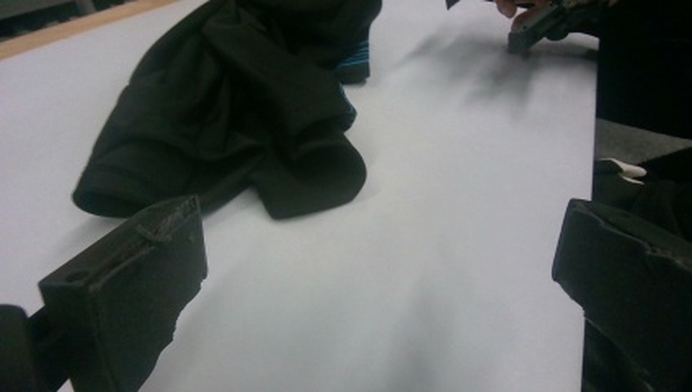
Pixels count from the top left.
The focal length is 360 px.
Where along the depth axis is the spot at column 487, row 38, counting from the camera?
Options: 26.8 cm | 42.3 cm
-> 42.3 cm
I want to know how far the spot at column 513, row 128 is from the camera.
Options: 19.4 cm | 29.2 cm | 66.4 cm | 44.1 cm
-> 29.2 cm
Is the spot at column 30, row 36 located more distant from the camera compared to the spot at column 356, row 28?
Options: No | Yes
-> Yes
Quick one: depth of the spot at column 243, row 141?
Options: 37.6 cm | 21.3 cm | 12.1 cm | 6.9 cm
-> 21.3 cm
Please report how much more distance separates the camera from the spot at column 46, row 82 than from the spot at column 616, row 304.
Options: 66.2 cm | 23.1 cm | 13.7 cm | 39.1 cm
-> 23.1 cm
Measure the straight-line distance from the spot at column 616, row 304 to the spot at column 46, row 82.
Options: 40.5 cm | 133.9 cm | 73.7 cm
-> 40.5 cm
